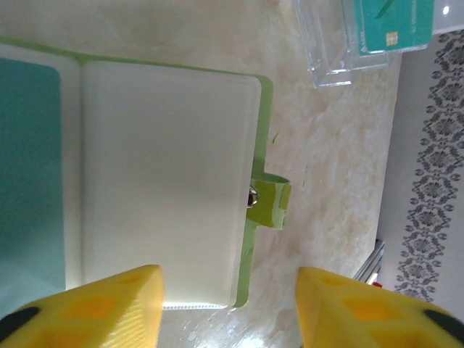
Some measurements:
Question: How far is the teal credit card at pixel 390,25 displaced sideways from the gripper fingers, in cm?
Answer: With respect to the gripper tips, the lateral displacement of the teal credit card at pixel 390,25 is 12.9 centimeters right.

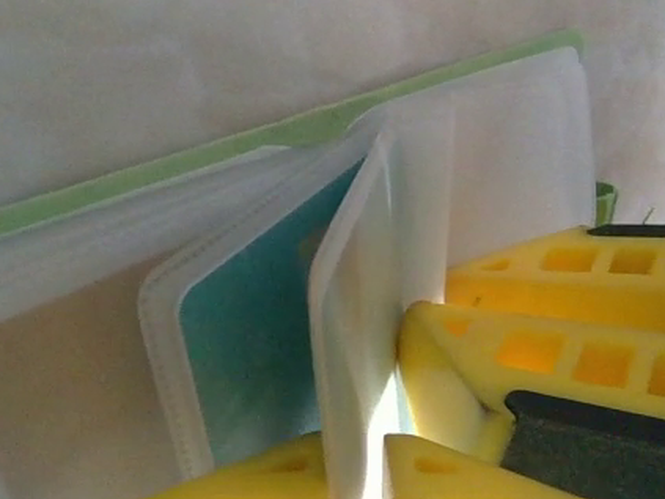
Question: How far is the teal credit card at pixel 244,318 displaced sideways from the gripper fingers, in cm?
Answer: With respect to the gripper tips, the lateral displacement of the teal credit card at pixel 244,318 is 1.7 centimeters left.

